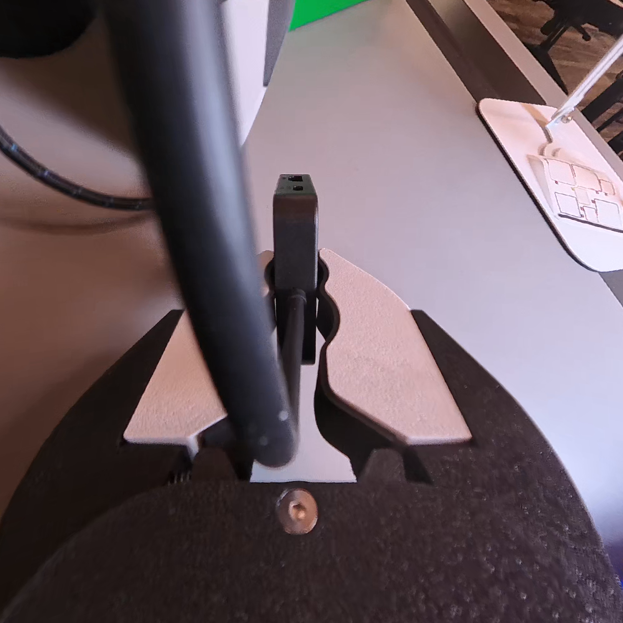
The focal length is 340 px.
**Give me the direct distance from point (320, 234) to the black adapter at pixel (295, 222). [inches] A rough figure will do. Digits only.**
5

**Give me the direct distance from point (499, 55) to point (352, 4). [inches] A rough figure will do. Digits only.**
9

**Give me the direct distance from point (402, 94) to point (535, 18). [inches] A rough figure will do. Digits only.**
156

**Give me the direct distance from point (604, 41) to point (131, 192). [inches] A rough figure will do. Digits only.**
187

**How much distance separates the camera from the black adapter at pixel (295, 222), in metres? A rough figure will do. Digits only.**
0.09

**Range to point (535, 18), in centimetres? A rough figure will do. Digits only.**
283

